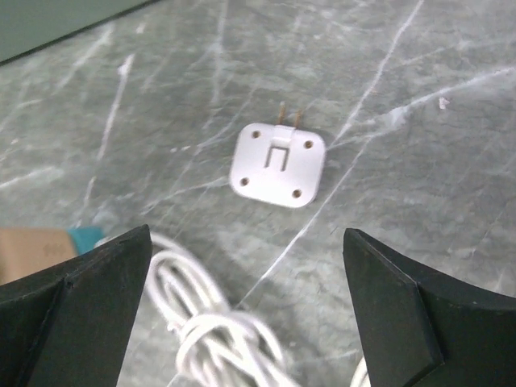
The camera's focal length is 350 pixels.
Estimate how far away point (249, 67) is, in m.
0.281
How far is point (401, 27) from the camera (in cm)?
25.4
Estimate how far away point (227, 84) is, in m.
0.285
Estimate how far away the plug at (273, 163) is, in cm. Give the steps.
Real span ≈ 6.7 cm
Edges: (233, 154), (321, 174)
Apparent span = √((321 - 233)² + (174 - 154)²) = 90 px
Distance = focal length × real span / apparent span = 350 × 6.7 / 90 = 26.1 cm
